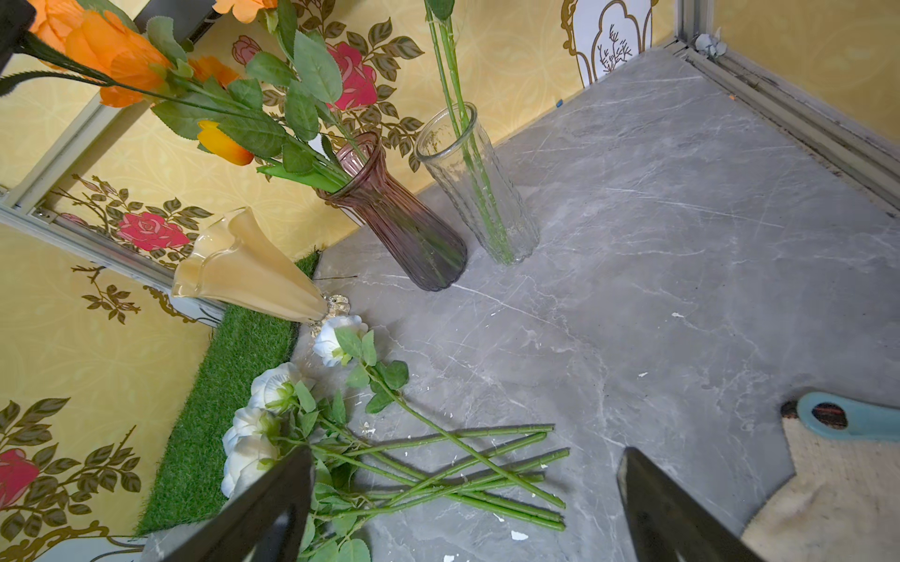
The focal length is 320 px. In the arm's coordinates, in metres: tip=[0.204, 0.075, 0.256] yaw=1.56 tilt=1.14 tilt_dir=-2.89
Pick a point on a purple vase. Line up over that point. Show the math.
Purple vase: pixel (404, 232)
Spot straight below the gripper: (600, 501)
Offset right in the image: about -0.164 m
Offset up in the image: about 0.275 m
Image right, in the arm's axes = (cos(yaw), sin(yaw)) = (cos(1.56), sin(1.56)) = (0.011, 1.000)
Image up, in the arm's axes = (-sin(yaw), cos(yaw)) = (-1.000, 0.011)
Move = offset right * image right + offset up * image up = -0.164 * (0.011, 1.000) + 0.275 * (-1.000, 0.011) = (-0.277, -0.161) m
New position = tip + move = (0.204, 0.075) + (-0.277, -0.161) = (-0.073, -0.086) m
Distance to move = sqrt((-0.277)^2 + (-0.161)^2) = 0.320 m
Already lined up (within 0.02 m)? 0.320 >= 0.02, so no
